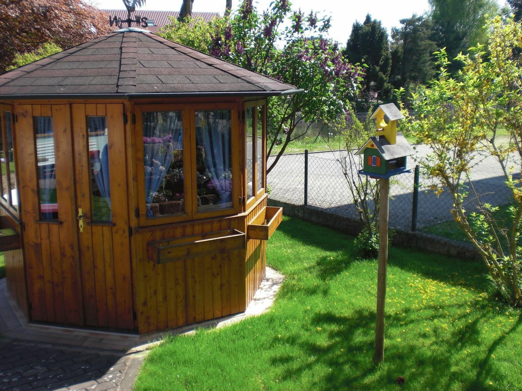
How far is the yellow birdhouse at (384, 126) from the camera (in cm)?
434.4
